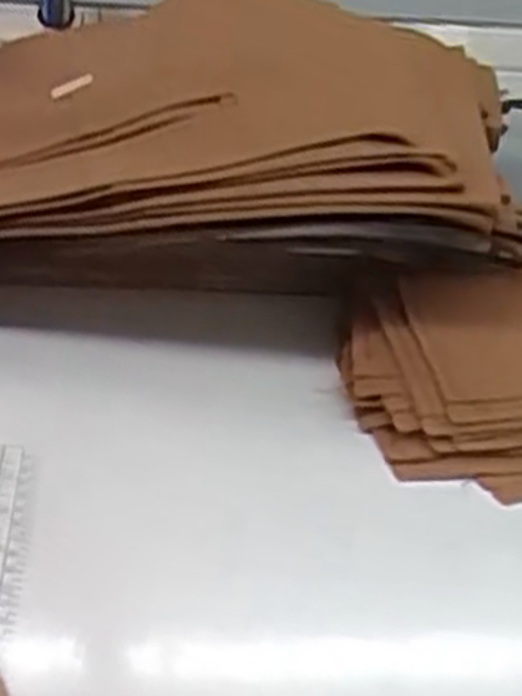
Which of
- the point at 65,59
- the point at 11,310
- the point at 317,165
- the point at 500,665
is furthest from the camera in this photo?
the point at 65,59

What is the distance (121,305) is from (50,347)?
11.5 cm

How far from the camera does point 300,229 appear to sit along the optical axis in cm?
60.8

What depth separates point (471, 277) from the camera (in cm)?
60.1

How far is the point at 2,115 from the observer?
684 millimetres

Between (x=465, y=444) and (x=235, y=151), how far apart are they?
0.636ft

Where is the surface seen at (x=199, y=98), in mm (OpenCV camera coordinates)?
(-34, -136, 621)

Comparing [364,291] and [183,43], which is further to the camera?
[183,43]

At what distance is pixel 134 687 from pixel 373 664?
0.13m

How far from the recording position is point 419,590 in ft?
1.70

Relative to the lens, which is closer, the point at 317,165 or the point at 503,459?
the point at 503,459

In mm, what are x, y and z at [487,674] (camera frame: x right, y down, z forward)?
(109, 157, 517)

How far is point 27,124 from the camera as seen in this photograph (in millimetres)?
664

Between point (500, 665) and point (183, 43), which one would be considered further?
point (183, 43)

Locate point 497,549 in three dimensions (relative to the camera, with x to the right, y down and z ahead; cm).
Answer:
(10.9, 9.3, 50.1)

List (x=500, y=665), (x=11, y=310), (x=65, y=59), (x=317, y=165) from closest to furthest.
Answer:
(x=500, y=665) → (x=317, y=165) → (x=11, y=310) → (x=65, y=59)

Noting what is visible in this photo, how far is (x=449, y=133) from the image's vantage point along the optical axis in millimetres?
577

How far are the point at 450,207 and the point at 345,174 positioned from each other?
0.06 meters

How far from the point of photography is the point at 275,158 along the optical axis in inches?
22.68

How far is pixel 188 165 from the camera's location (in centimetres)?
58.7

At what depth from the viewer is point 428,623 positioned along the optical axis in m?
0.52

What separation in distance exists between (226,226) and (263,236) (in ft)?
0.10

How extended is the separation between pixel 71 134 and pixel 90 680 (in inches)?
12.15
